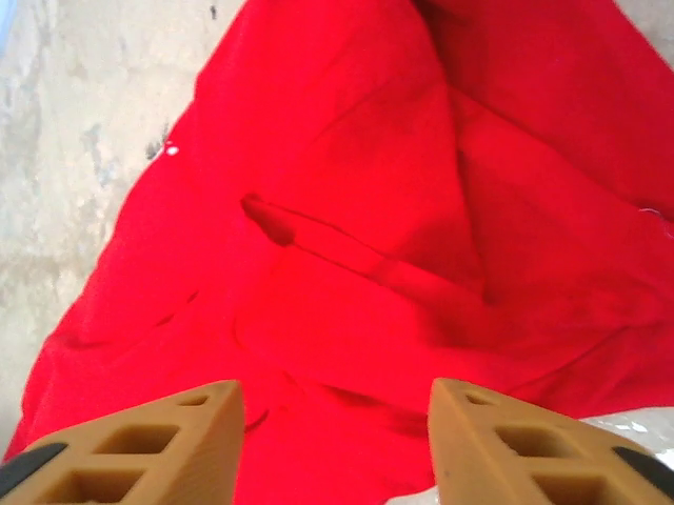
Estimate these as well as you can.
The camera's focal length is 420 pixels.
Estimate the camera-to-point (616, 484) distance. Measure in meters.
0.056
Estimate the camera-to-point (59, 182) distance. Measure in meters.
0.382
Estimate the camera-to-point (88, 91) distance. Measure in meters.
0.346
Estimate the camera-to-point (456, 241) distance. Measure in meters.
0.184
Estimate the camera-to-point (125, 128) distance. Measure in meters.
0.320
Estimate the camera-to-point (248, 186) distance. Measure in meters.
0.235
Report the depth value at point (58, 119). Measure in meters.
0.377
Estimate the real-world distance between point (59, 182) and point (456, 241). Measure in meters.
0.372
